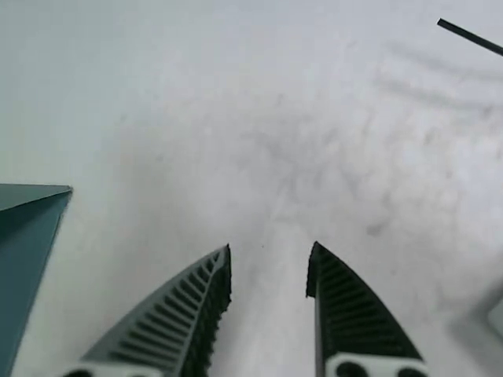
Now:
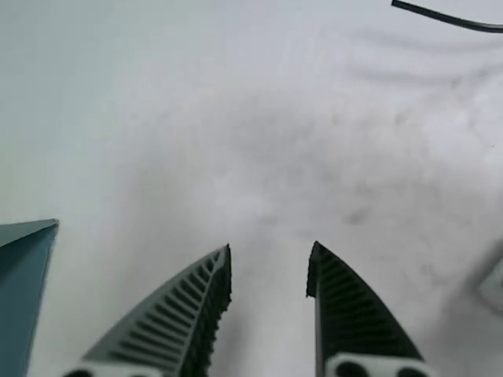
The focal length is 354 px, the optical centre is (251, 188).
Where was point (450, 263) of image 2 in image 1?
[461, 287]
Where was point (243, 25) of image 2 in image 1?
[280, 22]
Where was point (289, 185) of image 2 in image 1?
[308, 188]
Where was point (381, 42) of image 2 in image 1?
[418, 59]
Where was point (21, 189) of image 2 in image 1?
[36, 154]
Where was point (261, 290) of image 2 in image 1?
[268, 287]
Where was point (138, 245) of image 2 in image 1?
[149, 226]
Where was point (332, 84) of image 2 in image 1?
[364, 93]
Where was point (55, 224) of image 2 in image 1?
[69, 191]
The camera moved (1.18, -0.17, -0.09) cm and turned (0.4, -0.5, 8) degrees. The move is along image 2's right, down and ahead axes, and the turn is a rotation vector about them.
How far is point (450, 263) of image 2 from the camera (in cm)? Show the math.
Match in image 1: (461, 287)
Lens distortion: small
With the camera's turn undone = (461, 287) rotated by (-0.4, 0.5, -8) degrees = (478, 260)
Parallax in x = 478 - 450 = 28 px
Pixels from centre = 478 - 251 = 227 px
Depth = (focal length · move right - pixels from centre · move ahead) / parallax = (354 · 1.18 - 227 · (-0.09)) / 28 = (417.72 - (-20.43)) / 28 = 438.15 / 28 = 15.6 cm
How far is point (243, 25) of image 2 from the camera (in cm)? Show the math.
Match in image 1: (280, 22)
Lens distortion: small
With the camera's turn undone = (280, 22) rotated by (-0.4, 0.5, -8) degrees = (260, 22)
Parallax in x = 260 - 243 = 17 px
Pixels from centre = 260 - 251 = 9 px
Depth = (focal length · move right - pixels from centre · move ahead) / parallax = (354 · 1.18 - 9 · (-0.09)) / 17 = (417.72 - (-0.81)) / 17 = 418.53 / 17 = 24.6 cm
